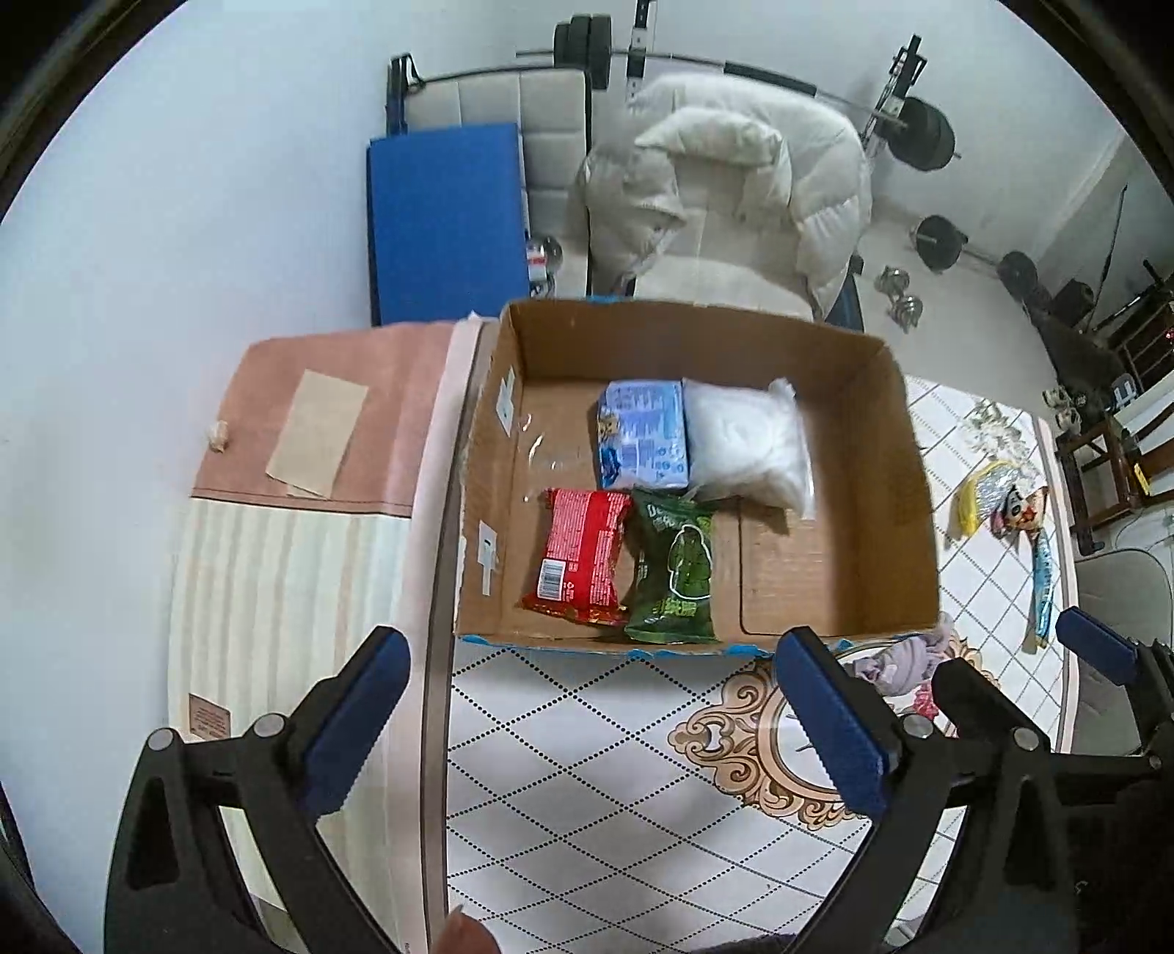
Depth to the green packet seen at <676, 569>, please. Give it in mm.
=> Approx. 322mm
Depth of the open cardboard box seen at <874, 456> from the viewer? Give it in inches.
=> Approx. 13.9in
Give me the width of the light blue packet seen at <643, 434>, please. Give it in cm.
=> Approx. 7.7cm
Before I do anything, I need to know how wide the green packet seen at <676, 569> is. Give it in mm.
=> Approx. 63mm
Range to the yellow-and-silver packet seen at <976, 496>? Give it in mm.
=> Approx. 366mm
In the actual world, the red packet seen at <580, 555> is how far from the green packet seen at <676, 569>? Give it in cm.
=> Approx. 7.2cm
